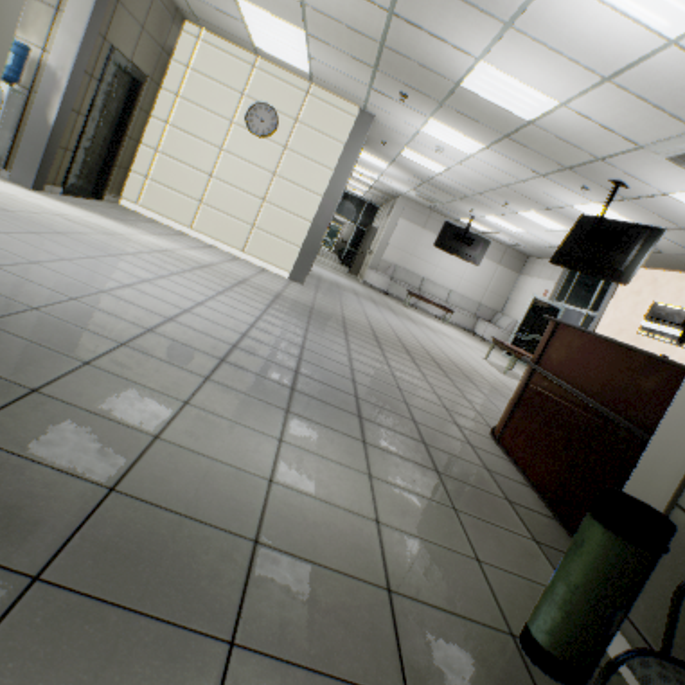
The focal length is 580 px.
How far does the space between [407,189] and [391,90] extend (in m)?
9.41

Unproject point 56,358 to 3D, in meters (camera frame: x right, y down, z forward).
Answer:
(-1.32, 0.08, 2.75)

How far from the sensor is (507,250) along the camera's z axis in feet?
66.2

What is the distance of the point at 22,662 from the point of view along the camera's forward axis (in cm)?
119

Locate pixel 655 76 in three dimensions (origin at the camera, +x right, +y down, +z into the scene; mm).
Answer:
(2550, -2156, 4582)

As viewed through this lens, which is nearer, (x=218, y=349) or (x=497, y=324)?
(x=218, y=349)

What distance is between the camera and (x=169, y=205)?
34.7 feet

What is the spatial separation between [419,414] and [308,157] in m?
7.01

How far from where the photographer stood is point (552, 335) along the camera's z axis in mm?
4763

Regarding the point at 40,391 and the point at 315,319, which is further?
the point at 315,319

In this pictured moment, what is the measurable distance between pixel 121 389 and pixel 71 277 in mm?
1908

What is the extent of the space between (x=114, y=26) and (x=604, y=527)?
336 inches

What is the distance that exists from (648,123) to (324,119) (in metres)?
6.17

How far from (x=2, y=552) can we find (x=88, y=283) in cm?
318

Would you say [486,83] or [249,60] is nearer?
[486,83]

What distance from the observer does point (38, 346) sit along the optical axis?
281cm

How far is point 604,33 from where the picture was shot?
4339mm

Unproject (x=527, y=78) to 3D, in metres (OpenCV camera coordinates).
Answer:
(1.89, -2.66, 5.78)

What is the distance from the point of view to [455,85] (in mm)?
6989

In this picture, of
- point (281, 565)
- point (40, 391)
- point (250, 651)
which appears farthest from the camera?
point (40, 391)

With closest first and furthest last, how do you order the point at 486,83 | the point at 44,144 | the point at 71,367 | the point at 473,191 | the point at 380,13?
the point at 71,367, the point at 380,13, the point at 486,83, the point at 44,144, the point at 473,191

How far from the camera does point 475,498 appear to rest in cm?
333

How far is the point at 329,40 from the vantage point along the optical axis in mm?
7530
